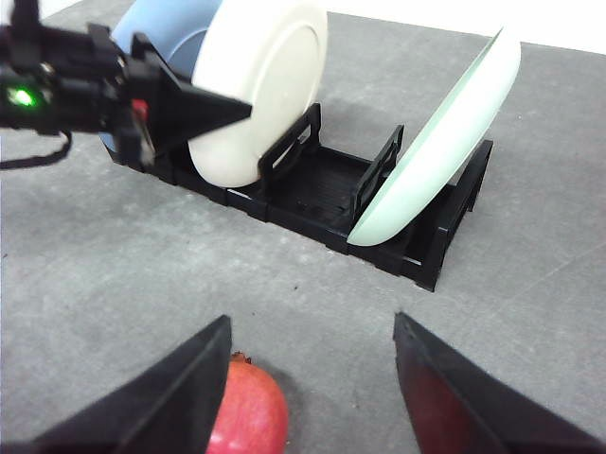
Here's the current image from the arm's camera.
(1) Measure point [567, 46] to point [116, 310], straight line. (in mm) A rough figure will do. Format: JSON
Solution: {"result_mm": 685}
(2) I want to know how far point [490, 266] is from the camera. (in mm) A rough figure will do. Format: JSON
Solution: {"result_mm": 380}
(3) What depth would a depth sensor at the camera report for point [116, 310] in mm? A rough figure will do. Format: JSON
Solution: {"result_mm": 376}
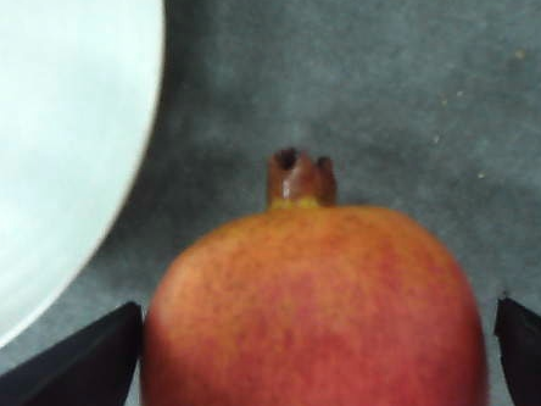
(4) Measure point [81, 17] to point [506, 265], straight line. (in mm) A rough figure will do. Format: JSON
Solution: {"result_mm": 139}
(5) I want to know how far point [288, 176] is from the camera. (in mm) A rough figure will do. Format: JSON
Solution: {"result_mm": 120}
(6) What depth would a depth sensor at the camera report for point [81, 17] in mm? A rough figure will do. Format: JSON
Solution: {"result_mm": 157}
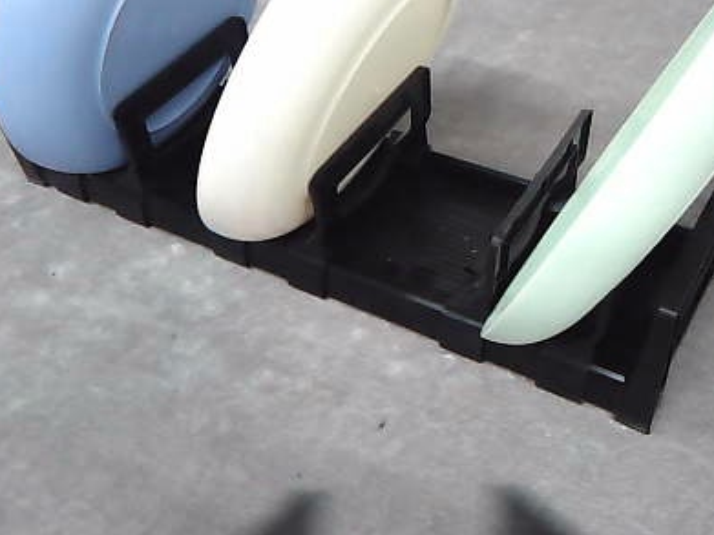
(7) Measure point [514, 90] to point [278, 170], straight line. (in mm) A rough figure will do. Format: JSON
Solution: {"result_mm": 248}
(8) I want to know how far point [627, 409] is from the camera. (in mm) A rough figure will do. Format: JSON
Solution: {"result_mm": 351}
(9) What depth would a depth sensor at the camera report for point [514, 90] in mm? A rough figure will do. Format: JSON
Solution: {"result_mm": 546}
